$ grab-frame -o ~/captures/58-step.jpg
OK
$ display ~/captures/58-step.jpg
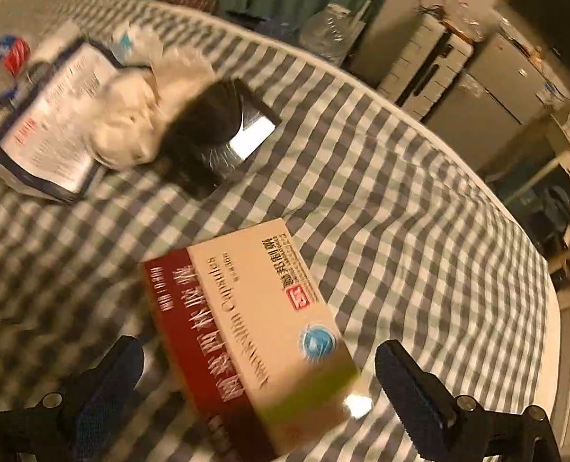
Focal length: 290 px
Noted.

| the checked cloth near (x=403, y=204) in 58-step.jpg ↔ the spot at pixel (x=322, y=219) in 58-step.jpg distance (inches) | 2.6 |
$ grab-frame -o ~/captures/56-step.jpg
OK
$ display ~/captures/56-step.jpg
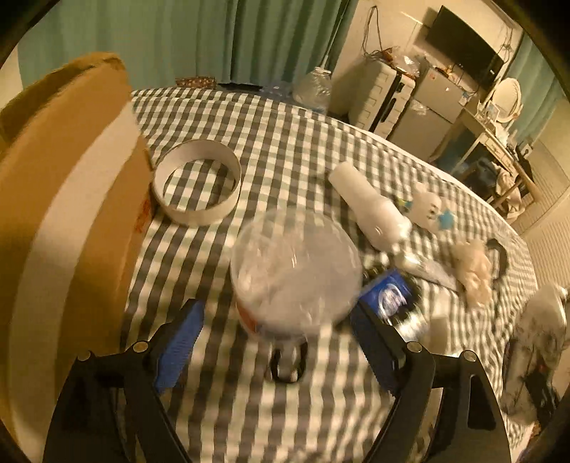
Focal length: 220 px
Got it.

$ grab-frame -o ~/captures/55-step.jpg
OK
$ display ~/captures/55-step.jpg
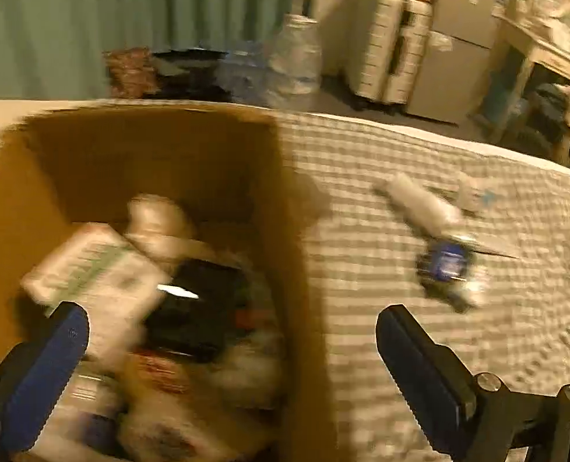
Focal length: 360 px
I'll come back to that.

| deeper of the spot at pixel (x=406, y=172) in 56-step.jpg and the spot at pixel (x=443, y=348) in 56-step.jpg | spot at pixel (x=406, y=172) in 56-step.jpg |
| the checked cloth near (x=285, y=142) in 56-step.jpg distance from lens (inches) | 9.1 |
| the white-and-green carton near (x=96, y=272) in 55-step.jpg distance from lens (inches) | 8.4 |
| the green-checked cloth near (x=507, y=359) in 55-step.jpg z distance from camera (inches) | 12.5 |
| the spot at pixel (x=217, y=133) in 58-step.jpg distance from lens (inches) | 5.9 |
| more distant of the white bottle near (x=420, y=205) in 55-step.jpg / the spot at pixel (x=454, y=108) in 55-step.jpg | spot at pixel (x=454, y=108) in 55-step.jpg |
